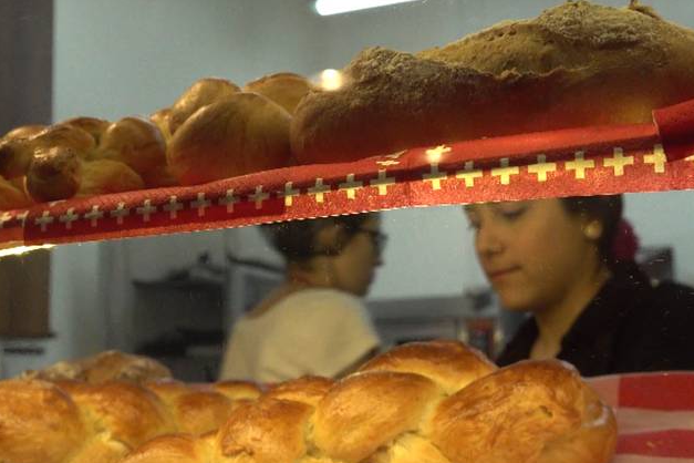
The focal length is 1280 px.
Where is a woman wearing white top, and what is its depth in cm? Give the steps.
Pixel: (312, 304)
Edges: (265, 381), (371, 213)
Size in pixels = √((371 - 265)² + (381 - 213)²) = 199 px
Real size ≈ 46.0 cm
Depth = focal length · real size / size in pixels = 1280 · 46.0 / 199 = 295.9 cm
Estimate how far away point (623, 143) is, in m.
1.865
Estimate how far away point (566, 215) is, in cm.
262.1
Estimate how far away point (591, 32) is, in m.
2.077
